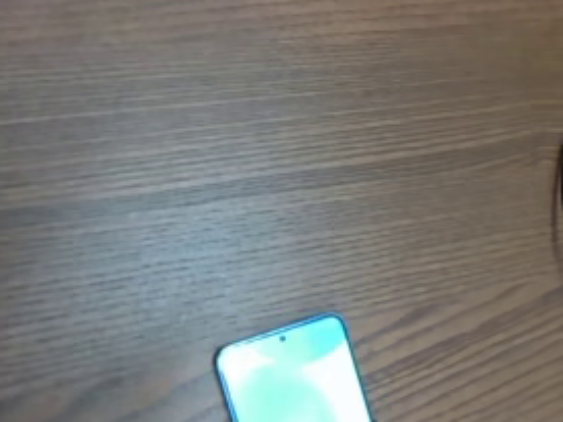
<question>I'd like the distance from the camera to the surface at [196, 310]. (in centimeters)</question>
<answer>37.0 centimeters</answer>
<question>Of the surface at [472, 90] and the surface at [123, 190], which sits deeper in the scene?</question>
<answer>the surface at [472, 90]</answer>
<question>From where this photo was taken, how far away is the surface at [364, 137] in centimeters?</question>
<answer>41.5 centimeters</answer>
